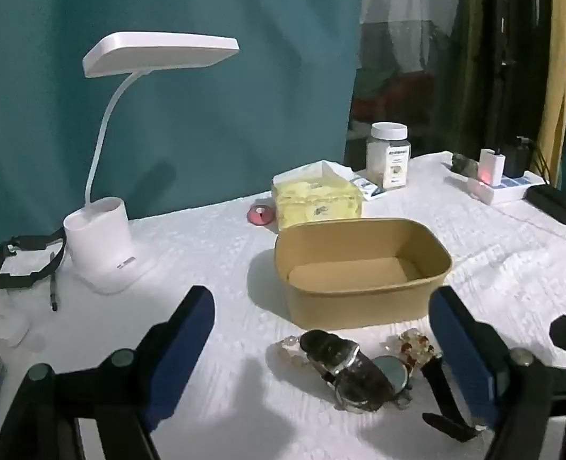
measured depth of point (174, 152) (inches) = 18
measured depth of point (391, 187) (inches) = 22
measured depth of point (271, 78) (inches) = 17
measured depth of point (110, 215) (inches) = 14
measured depth of point (366, 210) (inches) = 20
measured depth of point (440, 429) (inches) = 7
lens-to-point (327, 441) distance (inches) = 8
